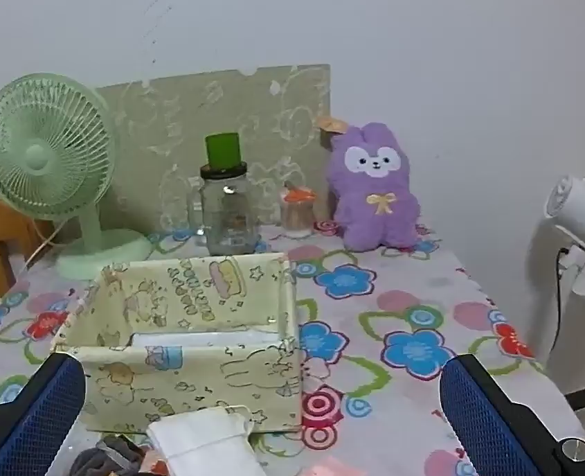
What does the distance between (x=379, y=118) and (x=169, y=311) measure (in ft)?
1.648

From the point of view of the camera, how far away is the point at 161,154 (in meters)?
0.733

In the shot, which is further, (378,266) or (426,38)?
(426,38)

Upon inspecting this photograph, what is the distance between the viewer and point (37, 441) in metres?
0.074

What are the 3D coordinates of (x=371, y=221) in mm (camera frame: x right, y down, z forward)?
(119, -25, 638)

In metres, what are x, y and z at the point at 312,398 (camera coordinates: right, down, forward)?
(0.020, 0.146, 0.369)

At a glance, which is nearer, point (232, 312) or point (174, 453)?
point (174, 453)

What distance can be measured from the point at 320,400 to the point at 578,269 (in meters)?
0.623

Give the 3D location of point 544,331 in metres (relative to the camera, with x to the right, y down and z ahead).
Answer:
(0.646, 0.236, 0.934)

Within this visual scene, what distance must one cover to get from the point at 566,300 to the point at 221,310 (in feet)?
2.240

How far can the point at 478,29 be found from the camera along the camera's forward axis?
0.671 metres

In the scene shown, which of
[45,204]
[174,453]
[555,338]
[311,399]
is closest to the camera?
[174,453]

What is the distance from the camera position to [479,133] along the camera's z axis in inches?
29.38

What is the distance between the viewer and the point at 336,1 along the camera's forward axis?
64.9 centimetres

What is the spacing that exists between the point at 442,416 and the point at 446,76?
0.600 m

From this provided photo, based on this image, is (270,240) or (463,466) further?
(270,240)

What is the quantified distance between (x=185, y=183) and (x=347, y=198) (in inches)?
11.71

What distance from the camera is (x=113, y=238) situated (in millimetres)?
698

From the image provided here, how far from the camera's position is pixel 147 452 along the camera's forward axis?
0.285m

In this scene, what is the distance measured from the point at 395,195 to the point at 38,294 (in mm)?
575

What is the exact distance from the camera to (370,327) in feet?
1.528

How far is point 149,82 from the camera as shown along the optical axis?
0.683 m

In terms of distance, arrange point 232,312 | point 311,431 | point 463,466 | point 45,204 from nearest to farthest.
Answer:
point 463,466, point 311,431, point 232,312, point 45,204
